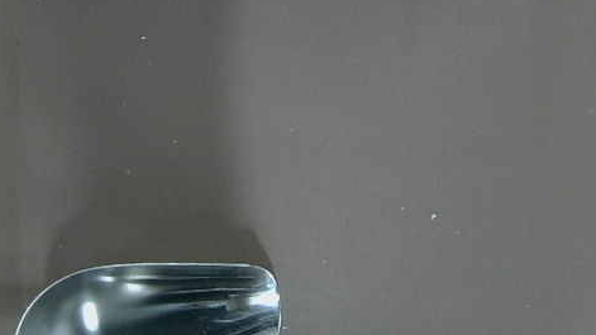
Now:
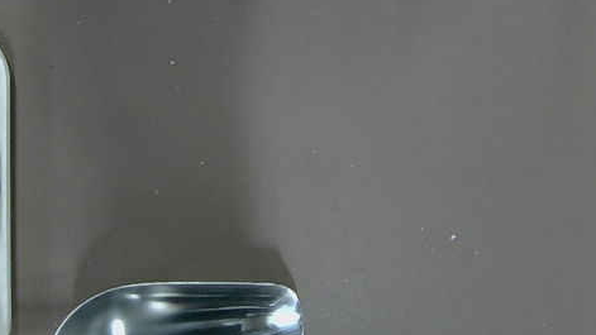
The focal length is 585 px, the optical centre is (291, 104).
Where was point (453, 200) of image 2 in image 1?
[434, 178]
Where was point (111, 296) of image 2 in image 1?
[83, 278]
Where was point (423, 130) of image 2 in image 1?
[403, 107]
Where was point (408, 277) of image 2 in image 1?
[387, 257]
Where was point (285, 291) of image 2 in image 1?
[263, 272]
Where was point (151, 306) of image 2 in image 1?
[125, 288]
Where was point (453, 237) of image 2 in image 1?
[434, 216]
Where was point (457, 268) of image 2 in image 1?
[437, 248]
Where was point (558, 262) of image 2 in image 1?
[540, 241]
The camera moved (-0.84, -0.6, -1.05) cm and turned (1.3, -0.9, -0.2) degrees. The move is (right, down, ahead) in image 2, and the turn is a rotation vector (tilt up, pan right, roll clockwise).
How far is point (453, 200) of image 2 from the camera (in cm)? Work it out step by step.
Same point in image 1: (434, 178)
Lens distortion: small
With the camera's turn undone = (434, 178) rotated by (-1.3, 0.9, 0.2) degrees = (444, 192)
Parallax in x = 444 - 453 = -9 px, too small to triangulate
Depth by eye ≈ 35.8 cm
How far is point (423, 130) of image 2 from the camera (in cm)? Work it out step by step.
Same point in image 1: (403, 107)
Lens distortion: small
With the camera's turn undone = (403, 107) rotated by (-1.3, 0.9, 0.2) degrees = (413, 121)
Parallax in x = 413 - 423 = -10 px
Pixels from centre = 413 - 291 = 122 px
Depth = (focal length · move right - pixels from centre · move ahead) / parallax = (585 · (-0.84) - 122 · (-1.05)) / (-10) = (-491.4 - (-128.1)) / (-10) = -363.3 / (-10) = 36.3 cm
